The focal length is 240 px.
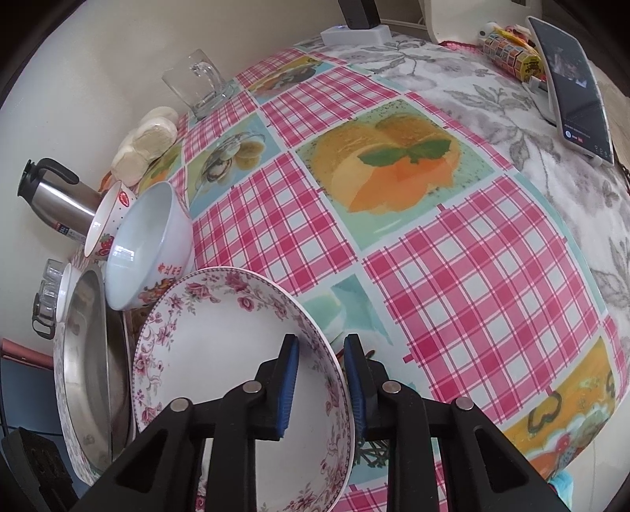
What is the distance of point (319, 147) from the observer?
179 millimetres

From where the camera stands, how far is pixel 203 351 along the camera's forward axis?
150 mm

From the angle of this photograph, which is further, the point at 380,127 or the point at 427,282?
the point at 380,127

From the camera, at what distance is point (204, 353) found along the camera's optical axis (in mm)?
149

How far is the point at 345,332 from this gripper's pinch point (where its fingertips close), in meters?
0.015

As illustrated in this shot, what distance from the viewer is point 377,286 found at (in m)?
0.131

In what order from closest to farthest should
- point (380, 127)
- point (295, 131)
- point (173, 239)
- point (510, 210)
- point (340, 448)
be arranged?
1. point (340, 448)
2. point (510, 210)
3. point (173, 239)
4. point (380, 127)
5. point (295, 131)

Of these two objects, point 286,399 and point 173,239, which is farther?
point 173,239

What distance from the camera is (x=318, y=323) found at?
13.7 centimetres

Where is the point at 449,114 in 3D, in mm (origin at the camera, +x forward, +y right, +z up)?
(149, 111, 140)

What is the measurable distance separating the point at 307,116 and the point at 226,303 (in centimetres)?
19.3

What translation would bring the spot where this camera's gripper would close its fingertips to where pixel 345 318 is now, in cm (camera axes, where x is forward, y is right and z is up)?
(0.3, 1.3, 1.4)

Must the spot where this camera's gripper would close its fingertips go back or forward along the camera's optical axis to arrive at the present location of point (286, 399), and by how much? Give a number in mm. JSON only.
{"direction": "back", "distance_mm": 54}

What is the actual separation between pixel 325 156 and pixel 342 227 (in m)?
0.069

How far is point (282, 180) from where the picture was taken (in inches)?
7.13

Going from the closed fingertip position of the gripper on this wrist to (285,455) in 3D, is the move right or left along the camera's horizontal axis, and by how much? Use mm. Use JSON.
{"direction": "left", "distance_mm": 21}

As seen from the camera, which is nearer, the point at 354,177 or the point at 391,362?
the point at 391,362

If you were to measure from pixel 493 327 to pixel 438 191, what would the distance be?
8.8 centimetres

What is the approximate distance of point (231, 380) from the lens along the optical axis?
0.138 meters

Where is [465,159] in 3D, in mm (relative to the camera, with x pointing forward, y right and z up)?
(133, 102, 83)

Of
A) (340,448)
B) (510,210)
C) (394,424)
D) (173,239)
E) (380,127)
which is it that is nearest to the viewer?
(394,424)

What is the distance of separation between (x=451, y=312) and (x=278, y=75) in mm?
387

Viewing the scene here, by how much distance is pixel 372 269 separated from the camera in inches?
5.32

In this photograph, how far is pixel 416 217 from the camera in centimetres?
13.4

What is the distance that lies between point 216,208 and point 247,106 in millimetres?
172

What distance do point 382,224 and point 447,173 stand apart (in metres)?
0.061

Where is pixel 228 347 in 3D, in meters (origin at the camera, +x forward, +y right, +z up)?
(0.143, -0.058, -0.045)
